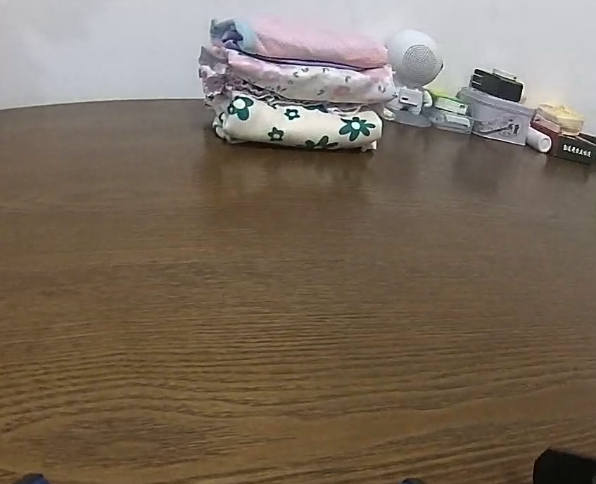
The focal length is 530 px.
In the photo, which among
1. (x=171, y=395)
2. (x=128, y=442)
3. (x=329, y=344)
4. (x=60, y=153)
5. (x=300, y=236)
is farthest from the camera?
(x=60, y=153)

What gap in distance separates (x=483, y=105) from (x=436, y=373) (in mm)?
614

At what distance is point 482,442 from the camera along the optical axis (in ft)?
0.621

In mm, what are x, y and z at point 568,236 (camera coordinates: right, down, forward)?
(242, -16, 428)

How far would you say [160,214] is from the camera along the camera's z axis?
0.331 meters

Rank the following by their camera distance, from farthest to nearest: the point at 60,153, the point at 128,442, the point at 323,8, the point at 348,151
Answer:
1. the point at 323,8
2. the point at 348,151
3. the point at 60,153
4. the point at 128,442

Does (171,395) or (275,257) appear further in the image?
(275,257)

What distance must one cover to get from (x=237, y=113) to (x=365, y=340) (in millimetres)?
286

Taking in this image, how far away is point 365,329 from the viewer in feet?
0.804

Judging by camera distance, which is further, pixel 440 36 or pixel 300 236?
pixel 440 36

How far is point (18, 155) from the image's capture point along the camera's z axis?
421 millimetres

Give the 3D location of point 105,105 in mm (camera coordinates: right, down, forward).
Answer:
(-228, -177, 605)

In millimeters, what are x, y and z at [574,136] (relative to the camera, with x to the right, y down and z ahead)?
(470, -201, 798)

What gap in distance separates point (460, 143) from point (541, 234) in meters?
0.274

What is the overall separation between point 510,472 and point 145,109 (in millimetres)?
548

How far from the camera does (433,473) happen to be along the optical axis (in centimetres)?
17.1

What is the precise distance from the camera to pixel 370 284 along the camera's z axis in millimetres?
285

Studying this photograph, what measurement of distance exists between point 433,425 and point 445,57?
69.5cm

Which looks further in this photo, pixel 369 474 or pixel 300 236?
pixel 300 236

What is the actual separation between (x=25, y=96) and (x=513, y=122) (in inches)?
27.17

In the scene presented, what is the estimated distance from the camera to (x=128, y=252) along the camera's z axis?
281 millimetres

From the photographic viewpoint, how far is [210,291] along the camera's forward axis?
0.837 ft

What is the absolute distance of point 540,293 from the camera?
0.317 metres
